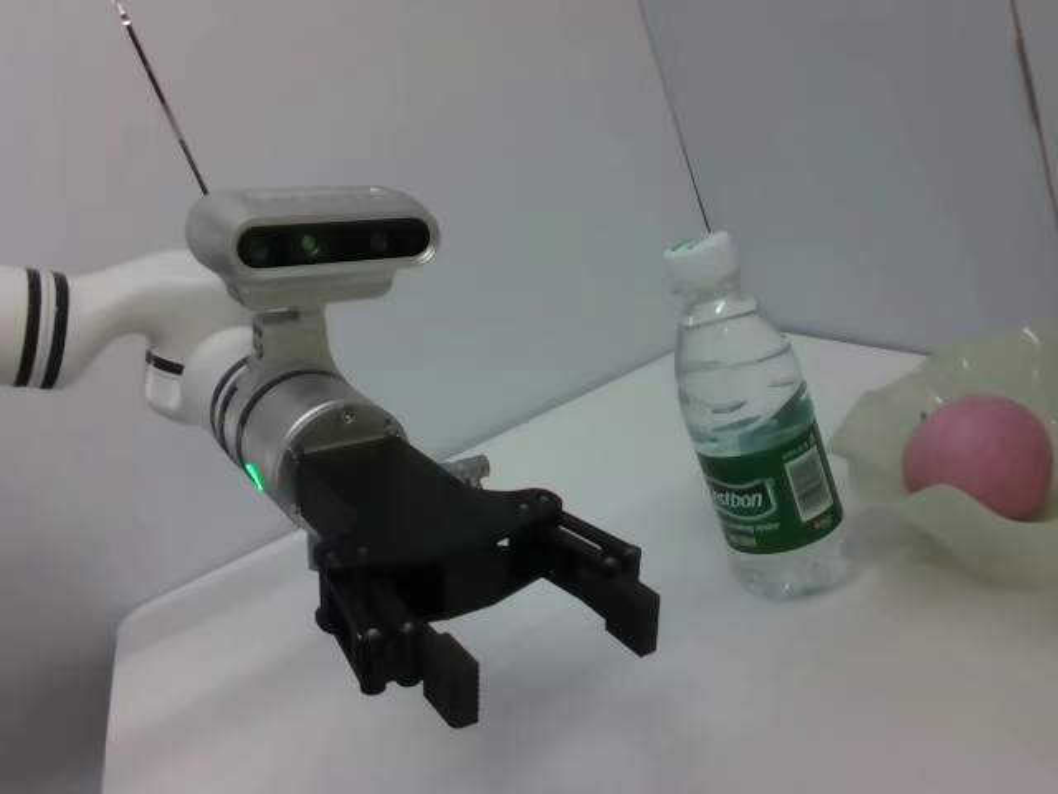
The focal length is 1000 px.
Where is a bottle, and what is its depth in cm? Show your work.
Pixel: (739, 381)
Opposite edges: (691, 240), (808, 593)
Apparent span = sqrt((808 - 691)^2 + (593 - 240)^2) = 372 px
Actual span ≈ 18.2 cm
Depth = focal length * actual span / apparent span = 1000 * 18.2 / 372 = 48.9 cm
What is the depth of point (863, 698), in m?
0.41
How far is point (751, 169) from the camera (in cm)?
82.7
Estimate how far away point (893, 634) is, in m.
0.45
